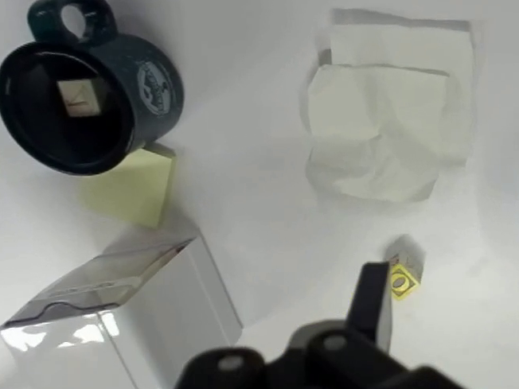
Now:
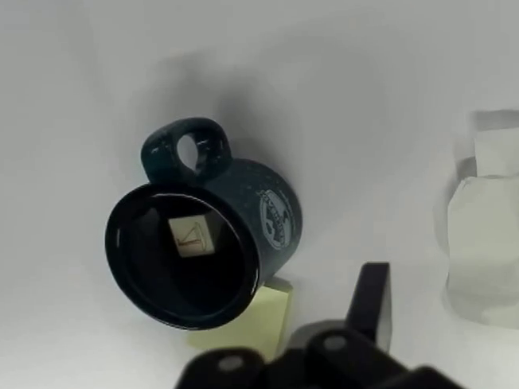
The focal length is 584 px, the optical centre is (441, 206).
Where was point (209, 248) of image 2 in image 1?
[96, 110]
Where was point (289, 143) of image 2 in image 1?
[171, 23]
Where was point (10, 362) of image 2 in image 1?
out of view
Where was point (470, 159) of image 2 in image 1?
[328, 49]
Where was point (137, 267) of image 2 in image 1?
[25, 115]
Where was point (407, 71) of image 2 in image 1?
out of view
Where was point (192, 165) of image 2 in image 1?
[78, 33]
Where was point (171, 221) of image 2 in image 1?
[60, 83]
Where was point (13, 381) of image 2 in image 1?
out of view
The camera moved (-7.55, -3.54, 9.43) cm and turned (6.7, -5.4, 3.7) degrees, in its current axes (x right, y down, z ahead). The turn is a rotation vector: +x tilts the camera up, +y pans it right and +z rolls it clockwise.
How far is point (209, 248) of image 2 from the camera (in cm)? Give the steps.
Match in image 1: (96, 110)
Lens distortion: small
Corrected for the turn = (96, 110) rotated by (-6.7, 5.4, -3.7) degrees = (167, 201)
Disparity in y = 201 - 248 = -47 px
Pixels from centre = 201 - 206 = -5 px
Depth = (focal length * move down - pixels from centre * move ahead) / disparity = (584 * (-3.54) - (-5) * 9.43) / (-47) = (-2067.36 - (-47.15)) / (-47) = -2020.21 / (-47) = 43.0 cm
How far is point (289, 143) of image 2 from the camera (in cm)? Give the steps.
Match in image 1: (171, 23)
Lens distortion: small
Corrected for the turn = (171, 23) rotated by (-6.7, 5.4, -3.7) degrees = (233, 116)
Disparity in x = 233 - 289 = -56 px
Pixels from centre = 233 - 441 = -208 px
Depth = (focal length * move right - pixels from centre * move ahead) / disparity = (584 * (-7.55) - (-208) * 9.43) / (-56) = (-4409.2 - (-1961.44)) / (-56) = -2447.76 / (-56) = 43.7 cm
